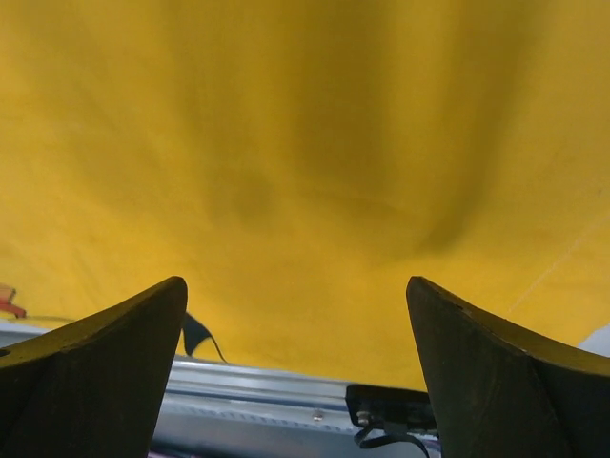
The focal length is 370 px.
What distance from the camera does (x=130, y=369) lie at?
100mm

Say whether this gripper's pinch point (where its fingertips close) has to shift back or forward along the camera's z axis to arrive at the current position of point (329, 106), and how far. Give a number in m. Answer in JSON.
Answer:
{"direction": "back", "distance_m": 0.030}

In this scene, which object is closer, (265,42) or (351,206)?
(265,42)

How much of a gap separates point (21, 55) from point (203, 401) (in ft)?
1.07

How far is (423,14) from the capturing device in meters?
0.10

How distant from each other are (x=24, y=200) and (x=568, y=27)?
22.4cm

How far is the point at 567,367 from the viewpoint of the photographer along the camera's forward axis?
64 millimetres

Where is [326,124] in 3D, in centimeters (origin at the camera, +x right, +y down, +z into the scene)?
(0.7, -3.6, 12.4)

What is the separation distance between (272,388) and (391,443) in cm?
12.7

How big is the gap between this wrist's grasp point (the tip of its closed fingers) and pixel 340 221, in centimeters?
3.2

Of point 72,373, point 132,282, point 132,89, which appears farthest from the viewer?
point 132,282

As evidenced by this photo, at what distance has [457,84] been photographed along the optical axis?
0.353 ft

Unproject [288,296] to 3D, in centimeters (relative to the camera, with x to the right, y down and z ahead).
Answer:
(-0.9, 3.5, 20.4)

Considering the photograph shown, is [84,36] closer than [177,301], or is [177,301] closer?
[84,36]

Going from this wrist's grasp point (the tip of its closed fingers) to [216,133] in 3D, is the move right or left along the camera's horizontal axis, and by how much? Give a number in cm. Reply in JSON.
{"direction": "left", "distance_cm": 2.8}

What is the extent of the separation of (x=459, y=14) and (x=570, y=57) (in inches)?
1.27

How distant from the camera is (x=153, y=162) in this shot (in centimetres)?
14.9

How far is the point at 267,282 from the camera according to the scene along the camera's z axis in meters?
0.20

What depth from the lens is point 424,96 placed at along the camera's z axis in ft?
0.37

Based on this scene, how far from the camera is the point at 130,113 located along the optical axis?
133 millimetres

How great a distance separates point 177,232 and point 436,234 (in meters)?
0.12

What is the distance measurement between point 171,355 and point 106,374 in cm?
4.5

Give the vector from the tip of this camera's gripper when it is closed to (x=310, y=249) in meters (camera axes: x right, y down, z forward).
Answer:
(0.006, -0.012, 0.023)

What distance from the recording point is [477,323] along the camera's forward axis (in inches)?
3.77

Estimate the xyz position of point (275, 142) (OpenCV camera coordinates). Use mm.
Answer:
(-10, -32, 133)

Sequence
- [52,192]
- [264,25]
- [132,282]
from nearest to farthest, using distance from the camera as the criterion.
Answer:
[264,25]
[52,192]
[132,282]

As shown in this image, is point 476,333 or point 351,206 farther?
point 351,206
